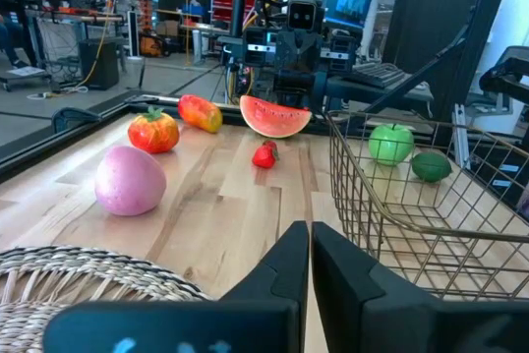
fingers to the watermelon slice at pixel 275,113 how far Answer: 16 inches
